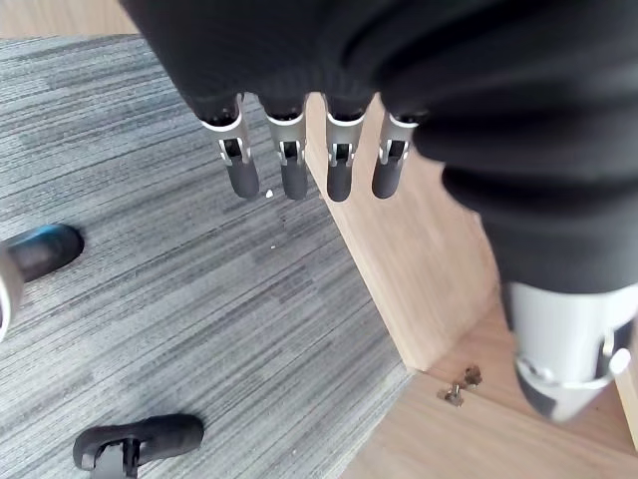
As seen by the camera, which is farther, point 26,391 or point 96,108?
point 96,108

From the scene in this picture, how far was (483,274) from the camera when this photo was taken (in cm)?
81.1

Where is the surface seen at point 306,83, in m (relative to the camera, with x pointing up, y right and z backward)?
(0.037, -0.005, -0.068)

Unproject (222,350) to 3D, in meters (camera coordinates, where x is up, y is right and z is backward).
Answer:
(-0.194, -0.197, -0.571)

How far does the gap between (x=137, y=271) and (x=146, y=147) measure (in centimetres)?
22.2

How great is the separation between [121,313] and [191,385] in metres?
0.175

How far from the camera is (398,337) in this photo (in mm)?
729

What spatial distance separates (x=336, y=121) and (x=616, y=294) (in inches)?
4.35

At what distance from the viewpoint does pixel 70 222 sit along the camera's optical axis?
485 millimetres

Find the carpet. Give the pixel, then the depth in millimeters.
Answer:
[178, 299], 545 millimeters

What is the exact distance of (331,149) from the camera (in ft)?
0.485

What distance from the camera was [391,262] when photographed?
2.287 feet

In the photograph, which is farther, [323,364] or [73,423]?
[323,364]

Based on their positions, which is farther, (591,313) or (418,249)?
(418,249)

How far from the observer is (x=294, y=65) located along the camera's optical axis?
6.1cm

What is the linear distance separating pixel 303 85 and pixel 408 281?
68.4cm

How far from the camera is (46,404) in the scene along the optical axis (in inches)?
17.87

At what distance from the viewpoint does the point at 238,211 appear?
1.983 ft
